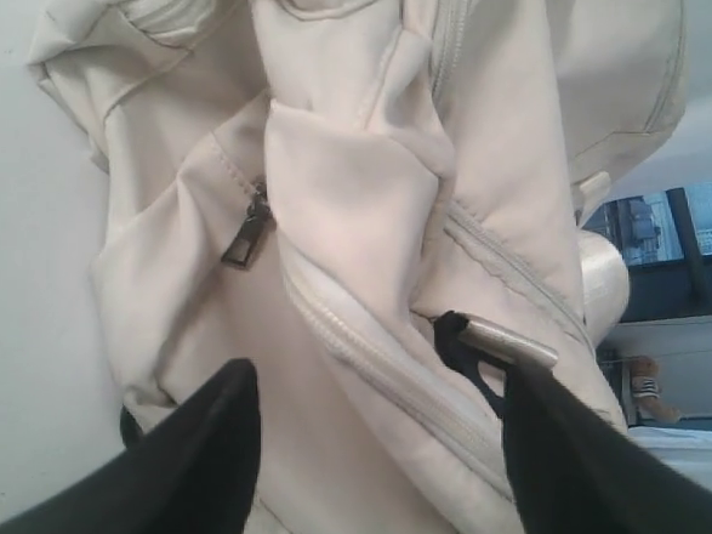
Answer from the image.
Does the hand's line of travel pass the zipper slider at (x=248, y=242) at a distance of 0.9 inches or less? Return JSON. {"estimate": false}
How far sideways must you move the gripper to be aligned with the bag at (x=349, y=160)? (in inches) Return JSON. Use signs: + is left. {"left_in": 0.3}
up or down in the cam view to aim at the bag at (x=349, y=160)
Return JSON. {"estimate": "up"}
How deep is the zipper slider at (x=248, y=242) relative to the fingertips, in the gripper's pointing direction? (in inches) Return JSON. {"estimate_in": 4.8}
